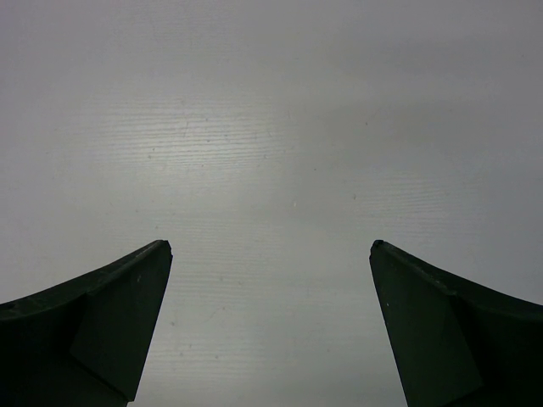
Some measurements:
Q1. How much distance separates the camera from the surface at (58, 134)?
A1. 327 mm.

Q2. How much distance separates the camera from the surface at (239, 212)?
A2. 303 mm.

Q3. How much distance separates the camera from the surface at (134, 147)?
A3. 318 mm.

